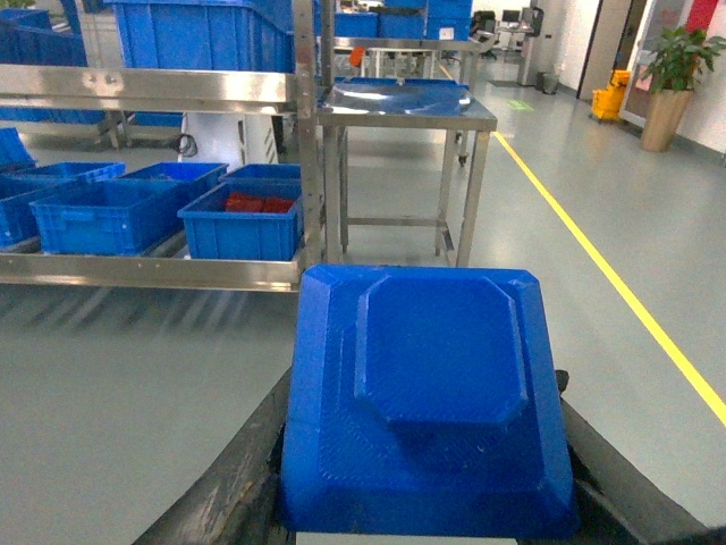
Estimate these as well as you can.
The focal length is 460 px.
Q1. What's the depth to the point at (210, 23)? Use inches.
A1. approx. 44.0 in

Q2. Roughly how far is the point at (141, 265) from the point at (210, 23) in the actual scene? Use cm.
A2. approx. 75.1 cm

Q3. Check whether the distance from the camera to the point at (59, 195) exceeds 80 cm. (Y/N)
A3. Y

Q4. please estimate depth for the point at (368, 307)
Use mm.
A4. approx. 69 mm

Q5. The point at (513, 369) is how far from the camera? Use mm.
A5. approx. 70 mm

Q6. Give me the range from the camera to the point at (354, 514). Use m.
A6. approx. 0.065 m

